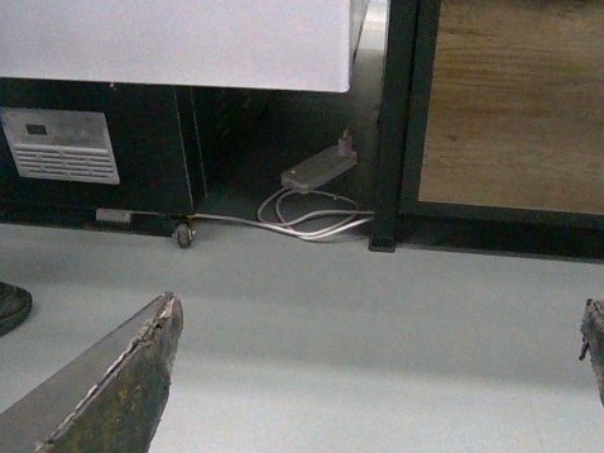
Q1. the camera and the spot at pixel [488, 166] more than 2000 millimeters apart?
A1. No.

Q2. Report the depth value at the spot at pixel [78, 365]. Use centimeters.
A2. Maybe 8 centimeters.

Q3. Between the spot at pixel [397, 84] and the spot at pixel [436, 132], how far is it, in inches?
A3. It's about 5 inches.

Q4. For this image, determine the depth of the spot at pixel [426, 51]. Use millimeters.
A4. Around 796 millimeters.

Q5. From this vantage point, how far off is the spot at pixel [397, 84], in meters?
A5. 0.84 meters, roughly.

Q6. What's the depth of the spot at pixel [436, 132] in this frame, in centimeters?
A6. Estimated at 89 centimeters.

